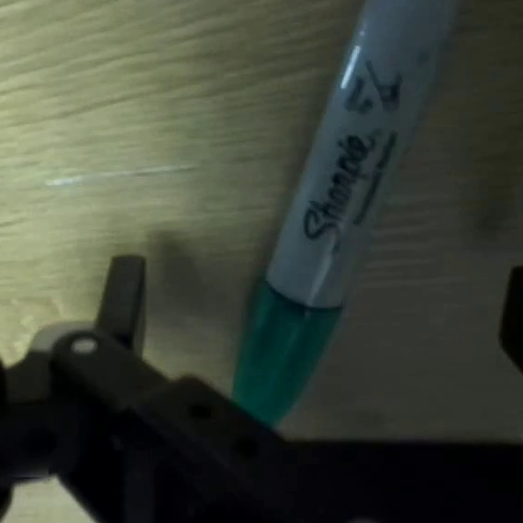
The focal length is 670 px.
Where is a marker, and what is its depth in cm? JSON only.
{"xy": [389, 69], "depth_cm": 14.7}
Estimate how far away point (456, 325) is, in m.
0.19
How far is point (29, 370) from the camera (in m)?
0.12
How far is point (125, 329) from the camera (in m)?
0.13
